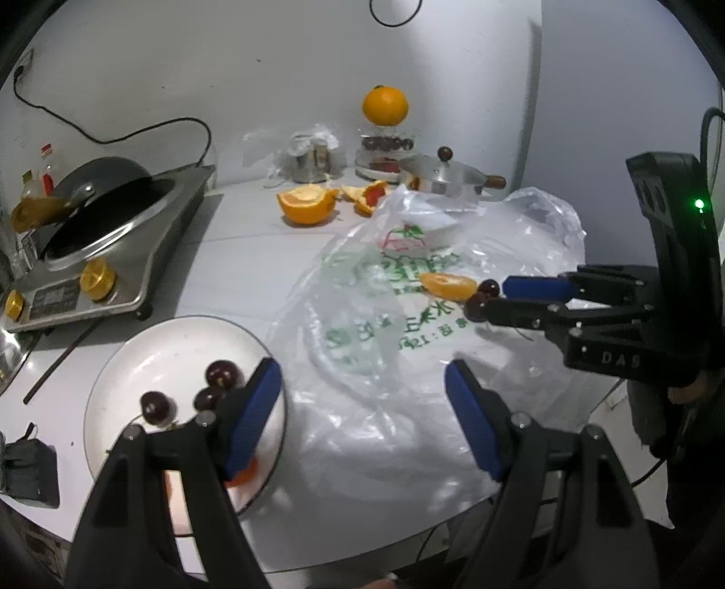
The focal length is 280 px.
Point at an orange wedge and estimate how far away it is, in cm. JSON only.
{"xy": [449, 287], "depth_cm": 27.6}
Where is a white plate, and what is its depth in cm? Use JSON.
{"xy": [167, 359], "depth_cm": 20.4}
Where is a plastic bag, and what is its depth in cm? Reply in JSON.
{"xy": [363, 346], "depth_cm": 24.0}
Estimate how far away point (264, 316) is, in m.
0.27
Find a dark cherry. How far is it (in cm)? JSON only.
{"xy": [222, 373], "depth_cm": 17.9}
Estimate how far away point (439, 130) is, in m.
0.67
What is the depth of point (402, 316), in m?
0.27
